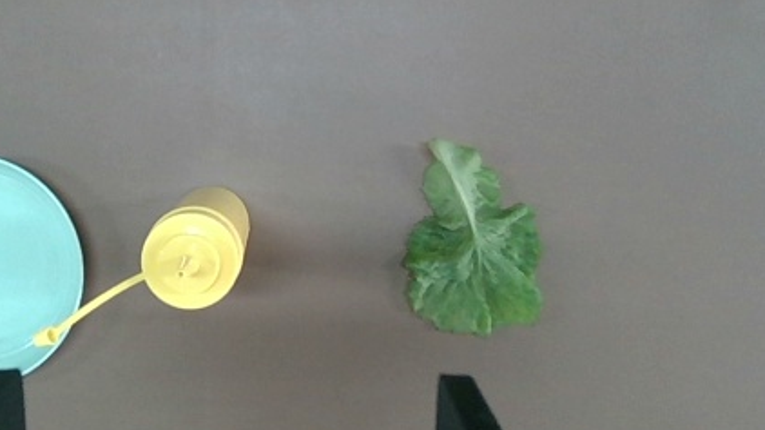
Give an estimate of the overall length of the lettuce at (474, 253). Reply in plain English. Judging from the image, the lettuce at (474, 253) is about 16 centimeters long.
The lettuce at (474, 253): how wide? Reply in plain English. The real width of the lettuce at (474, 253) is roughly 11 centimeters.
